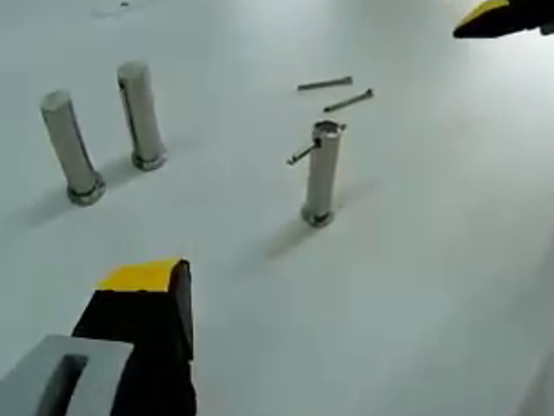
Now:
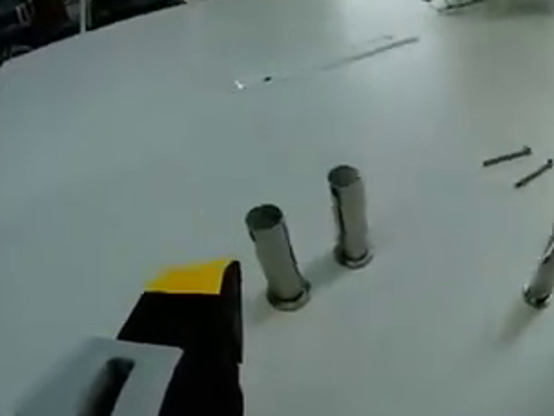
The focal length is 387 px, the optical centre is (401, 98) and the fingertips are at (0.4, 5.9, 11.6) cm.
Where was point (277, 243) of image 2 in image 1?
[65, 127]
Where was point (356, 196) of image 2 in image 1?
[142, 93]
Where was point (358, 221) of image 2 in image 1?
[147, 122]
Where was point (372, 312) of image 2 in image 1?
[156, 214]
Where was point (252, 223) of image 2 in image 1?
[44, 108]
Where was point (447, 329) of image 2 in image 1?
[217, 235]
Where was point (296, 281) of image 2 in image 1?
[87, 175]
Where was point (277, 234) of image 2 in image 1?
[66, 118]
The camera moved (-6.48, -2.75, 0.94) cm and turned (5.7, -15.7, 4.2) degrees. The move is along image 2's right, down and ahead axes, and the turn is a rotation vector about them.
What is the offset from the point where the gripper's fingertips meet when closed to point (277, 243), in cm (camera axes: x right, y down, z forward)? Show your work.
Same point in image 1: (65, 127)
Lens distortion: significant, but it mostly cancels in the depth
Without the rotation = (65, 127) rotated by (-5.7, 15.7, -4.2) degrees = (219, 176)
Parallax in y = 176 - 243 = -67 px
Pixels from centre = 176 - 98 = 78 px
Depth = (focal length * move down - pixels from centre * move ahead) / parallax = (387 * (-2.75) - 78 * 0.94) / (-67) = (-1064.25 - 73.32) / (-67) = -1137.57 / (-67) = 17.0 cm
Right of the camera: about -5.9 cm
Down from the camera: about 6.9 cm
Offset = (right, down, depth) - fingertips = (-5.9, 6.9, 17.0) - (0.4, 5.9, 11.6) = (-6.3, 1.0, 5.4) cm
Between the fingers? no
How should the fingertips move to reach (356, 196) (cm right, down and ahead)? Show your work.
Same point in image 1: (142, 93)
Lens distortion: too large to triangulate
Depth: about 20.0 cm
Right of the camera: about -2.4 cm
Down from the camera: about 5.2 cm
Offset = (right, down, depth) - fingertips = (-2.4, 5.2, 20.0) - (0.4, 5.9, 11.6) = (-2.8, -0.7, 8.4) cm
Between the fingers? no
